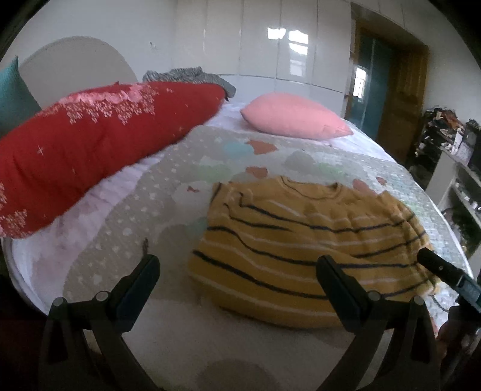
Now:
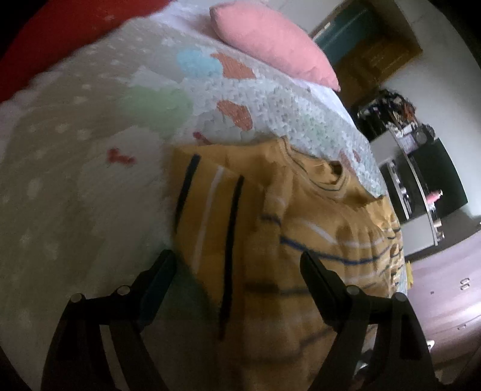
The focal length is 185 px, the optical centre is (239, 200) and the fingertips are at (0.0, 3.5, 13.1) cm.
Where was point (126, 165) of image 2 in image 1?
[195, 192]
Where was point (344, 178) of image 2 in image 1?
[340, 190]
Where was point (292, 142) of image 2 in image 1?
[296, 179]
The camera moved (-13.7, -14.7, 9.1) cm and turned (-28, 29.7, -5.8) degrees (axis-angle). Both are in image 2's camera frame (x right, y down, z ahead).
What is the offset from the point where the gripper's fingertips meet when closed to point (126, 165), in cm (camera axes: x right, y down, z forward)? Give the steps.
Match in image 1: (195, 192)
Lens distortion: large, but it has little effect on this depth
With the camera's turn undone = (195, 192) rotated by (28, -29.7, 5.8) degrees = (46, 50)
Parallax in y = 50 - 165 = -115 px
Pixels from centre = 50 - 200 = -150 px
Depth = (focal length × move down - pixels from centre × move ahead) / parallax = (185 × (-14.7) - (-150) × 9.1) / (-115) = (-2719.5 - (-1365)) / (-115) = -1354.5 / (-115) = 11.8 cm
Right of the camera ≈ -8.5 cm
Down from the camera ≈ -2.6 cm
From the fingertips = (right, down, depth) - fingertips = (-8.5, -2.6, 11.8) - (0.0, 3.5, 13.1) = (-8.5, -6.1, -1.3) cm
Between the fingers? no
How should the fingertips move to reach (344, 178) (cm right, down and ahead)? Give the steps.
Match in image 1: (340, 190)
Lens distortion: large, but it has little effect on this depth
With the camera's turn undone = (340, 190) rotated by (28, -29.7, 5.8) degrees = (245, 101)
Parallax in x = 245 - 344 = -99 px
Pixels from centre = 245 - 239 = 6 px
Depth = (focal length × move right - pixels from centre × move ahead) / parallax = (185 × (-13.7) - 6 × 9.1) / (-99) = (-2534.5 - 54.6) / (-99) = -2589.1 / (-99) = 26.2 cm
Right of the camera ≈ 17.2 cm
Down from the camera ≈ -3.6 cm
From the fingertips = (right, down, depth) - fingertips = (17.2, -3.6, 26.2) - (0.0, 3.5, 13.1) = (17.2, -7.1, 13.1) cm
Between the fingers? no
